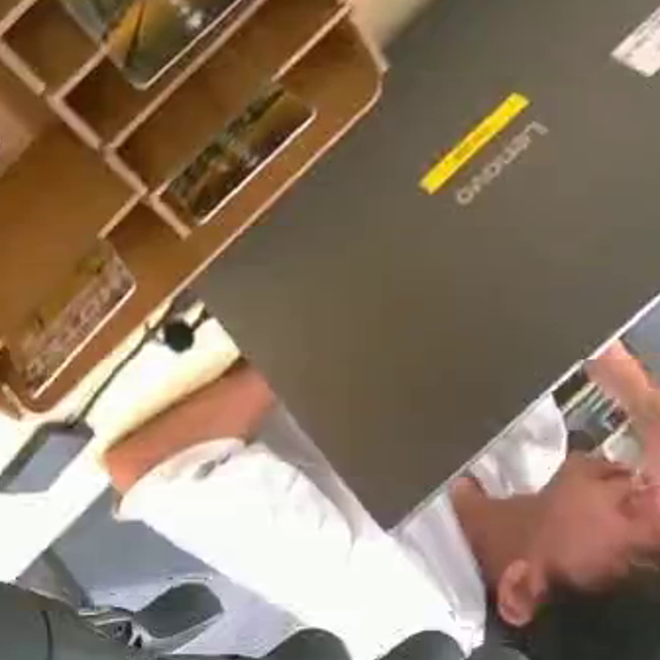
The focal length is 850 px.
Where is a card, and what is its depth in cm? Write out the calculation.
Pixel: (260, 132)
Edges: (179, 210), (296, 97)
Apparent span = sqrt((296 - 179)**2 + (210 - 97)**2) = 163 px
Physical span ~ 5.9 cm
Depth = focal length * physical span / apparent span = 850 * 5.9 / 163 = 30.8 cm
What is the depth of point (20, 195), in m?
0.330
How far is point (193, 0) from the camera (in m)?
0.269
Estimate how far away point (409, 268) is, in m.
0.493
